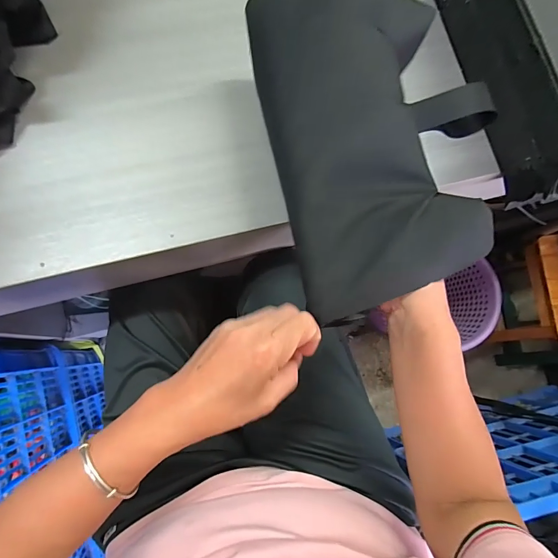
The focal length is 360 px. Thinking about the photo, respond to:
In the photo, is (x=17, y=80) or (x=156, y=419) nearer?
(x=156, y=419)

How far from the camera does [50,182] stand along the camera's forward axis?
35.4 cm

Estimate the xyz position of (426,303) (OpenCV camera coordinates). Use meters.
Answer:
(0.114, 0.020, 0.292)

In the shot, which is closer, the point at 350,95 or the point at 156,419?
the point at 156,419

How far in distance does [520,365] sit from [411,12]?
1.174m

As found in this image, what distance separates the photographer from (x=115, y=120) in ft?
1.266

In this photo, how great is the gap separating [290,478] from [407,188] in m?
0.318

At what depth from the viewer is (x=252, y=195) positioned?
38.3 cm

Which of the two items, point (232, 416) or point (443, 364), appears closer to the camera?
point (232, 416)

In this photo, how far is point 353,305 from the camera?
0.284 m

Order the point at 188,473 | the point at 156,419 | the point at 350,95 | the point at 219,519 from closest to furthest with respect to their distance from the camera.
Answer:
the point at 156,419, the point at 350,95, the point at 219,519, the point at 188,473

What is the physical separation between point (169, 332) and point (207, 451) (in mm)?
163

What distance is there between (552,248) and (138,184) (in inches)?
32.54

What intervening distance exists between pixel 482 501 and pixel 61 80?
58.0cm

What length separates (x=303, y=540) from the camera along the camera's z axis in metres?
0.309

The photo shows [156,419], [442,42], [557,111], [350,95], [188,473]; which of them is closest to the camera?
[156,419]

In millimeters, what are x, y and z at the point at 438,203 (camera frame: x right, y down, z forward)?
(120, -56, 292)

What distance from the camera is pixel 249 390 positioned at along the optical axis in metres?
0.253

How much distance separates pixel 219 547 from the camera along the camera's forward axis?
0.307 meters

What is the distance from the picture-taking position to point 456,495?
0.326 metres

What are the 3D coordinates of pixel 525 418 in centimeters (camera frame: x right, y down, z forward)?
(57.9, 33.4, 89.3)

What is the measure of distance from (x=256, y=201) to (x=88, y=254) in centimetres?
17.9

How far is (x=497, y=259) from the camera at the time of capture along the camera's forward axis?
2.997ft
